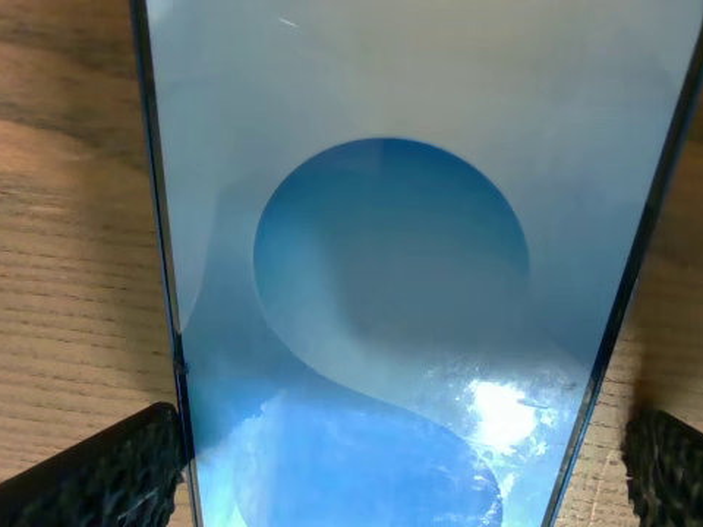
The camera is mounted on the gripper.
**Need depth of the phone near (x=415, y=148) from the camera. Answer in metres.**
0.072

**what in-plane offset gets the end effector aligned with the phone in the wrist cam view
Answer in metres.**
0.002 right and 0.056 up

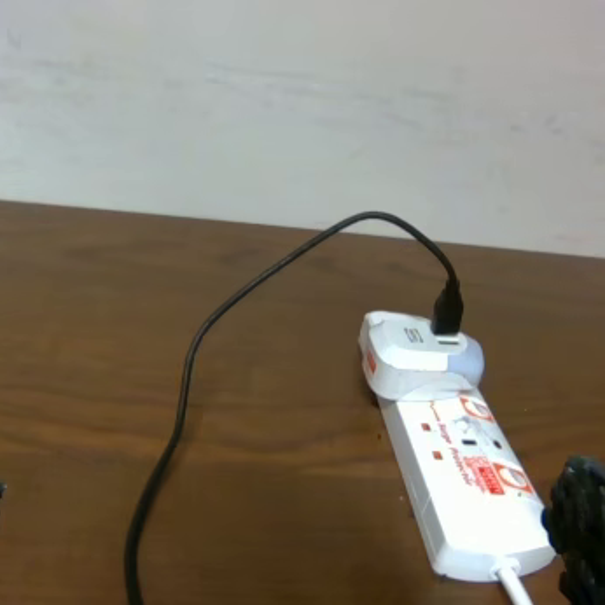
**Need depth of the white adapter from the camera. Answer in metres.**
0.287

